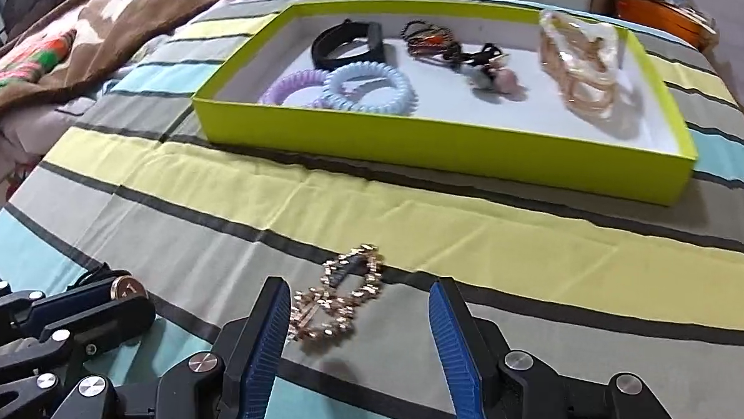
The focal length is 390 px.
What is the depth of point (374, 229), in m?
0.171
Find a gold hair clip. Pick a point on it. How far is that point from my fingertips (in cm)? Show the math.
Where the fingertips would meet: at (359, 298), depth ≈ 12.9 cm
Gold hair clip: at (337, 294), depth ≈ 15.1 cm
Ahead = object depth − fingertip depth = 15.1 − 12.9 = 2.2 cm
Right of the fingertips ≈ -0.9 cm
Down from the fingertips ≈ 0.5 cm
Total distance = √(ahead² + right² + down²) = √(2.2² + (-0.9)² + 0.5²) = 2.4 cm
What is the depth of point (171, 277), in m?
0.166
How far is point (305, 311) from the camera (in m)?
0.147
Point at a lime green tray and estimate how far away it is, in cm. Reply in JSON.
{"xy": [421, 141], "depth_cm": 17.5}
